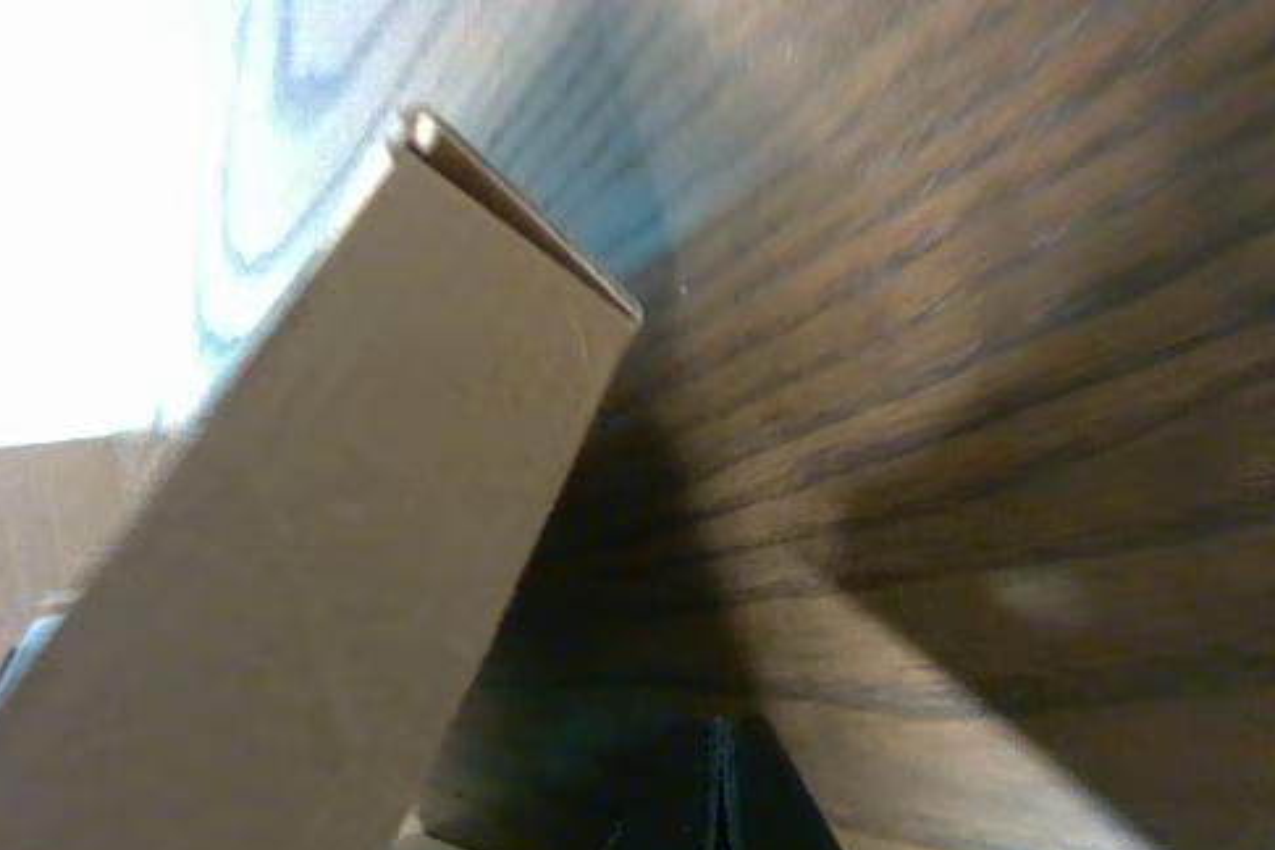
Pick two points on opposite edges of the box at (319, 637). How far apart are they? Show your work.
Real size: about 3.7 cm
Edges: (143, 511), (441, 725)
Size in pixels = sqrt((441 - 143)^2 + (725 - 511)^2) = 367 px
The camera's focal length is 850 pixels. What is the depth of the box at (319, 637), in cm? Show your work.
Depth = focal length * real size / size in pixels = 850 * 3.7 / 367 = 8.6 cm
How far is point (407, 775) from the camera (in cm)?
9.3
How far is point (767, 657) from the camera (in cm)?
12.7
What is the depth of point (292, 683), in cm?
8.6
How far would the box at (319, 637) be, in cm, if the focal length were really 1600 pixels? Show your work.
Depth = focal length * real size / size in pixels = 1600 * 3.7 / 367 = 16.1 cm
